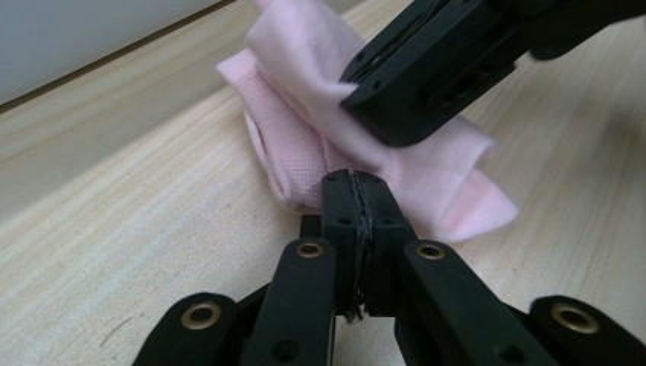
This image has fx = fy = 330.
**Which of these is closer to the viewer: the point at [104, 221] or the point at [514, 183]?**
The point at [104, 221].

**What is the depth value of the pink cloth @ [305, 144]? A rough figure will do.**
~11 centimetres.

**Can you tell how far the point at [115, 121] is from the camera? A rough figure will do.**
~12 centimetres.

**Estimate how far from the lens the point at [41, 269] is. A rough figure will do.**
~10 centimetres.

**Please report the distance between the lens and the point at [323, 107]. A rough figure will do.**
~9 centimetres.

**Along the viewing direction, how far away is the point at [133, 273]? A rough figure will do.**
~10 centimetres.

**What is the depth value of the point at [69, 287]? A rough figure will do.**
~9 centimetres.

